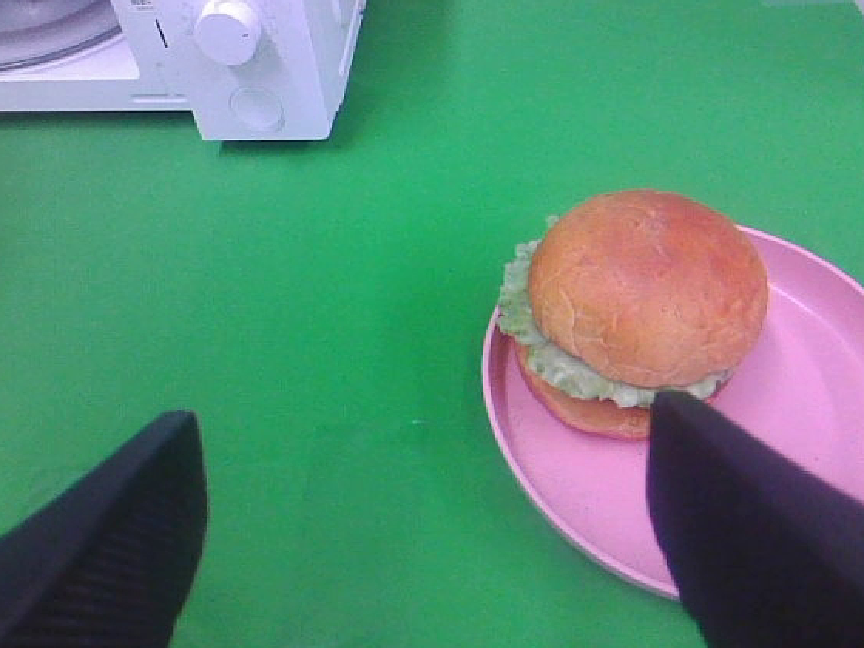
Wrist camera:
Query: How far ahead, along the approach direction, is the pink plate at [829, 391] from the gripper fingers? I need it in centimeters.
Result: 23.4 centimeters in the pointing direction.
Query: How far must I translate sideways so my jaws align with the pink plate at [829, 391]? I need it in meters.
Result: Roughly 0.214 meters right.
